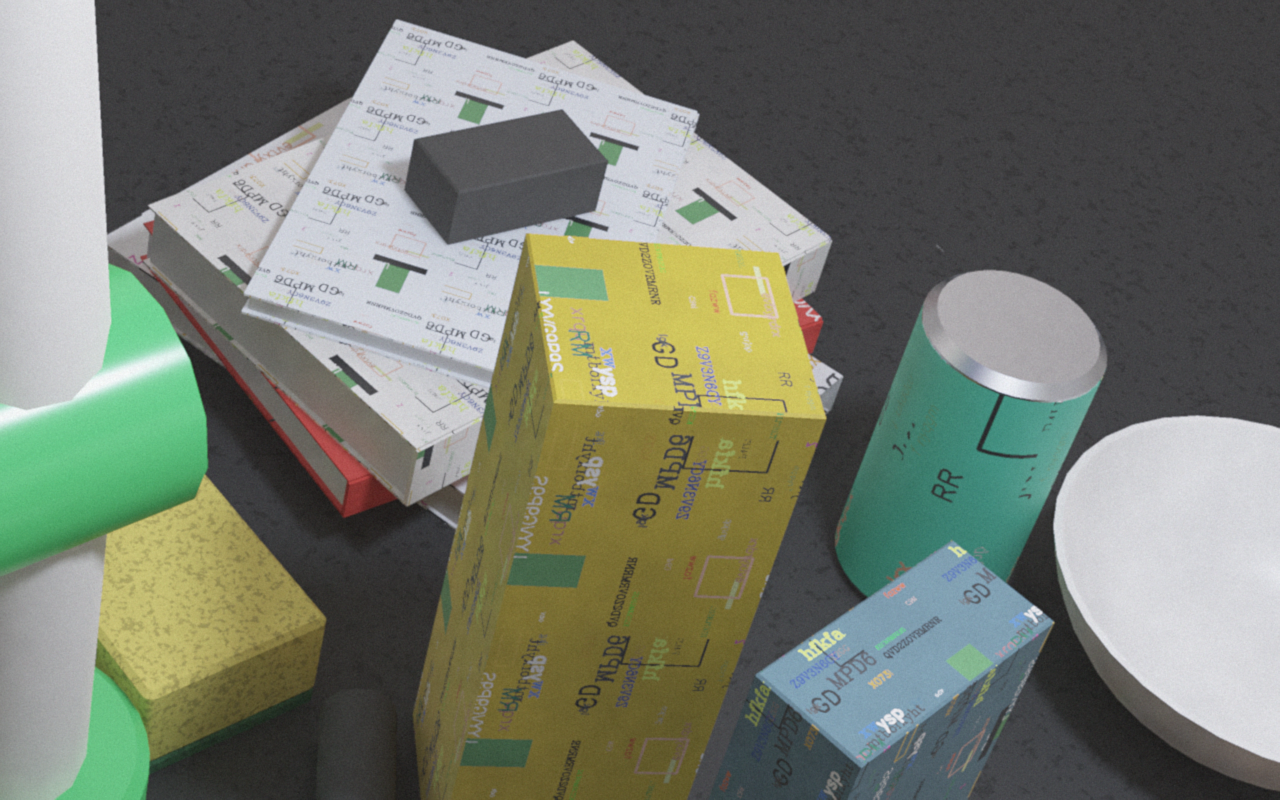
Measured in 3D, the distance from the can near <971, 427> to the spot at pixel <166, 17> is 0.441 metres.
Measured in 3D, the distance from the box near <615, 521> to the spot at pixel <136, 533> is 0.203 metres.
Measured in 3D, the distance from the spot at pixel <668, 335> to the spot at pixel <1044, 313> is 0.232 metres.
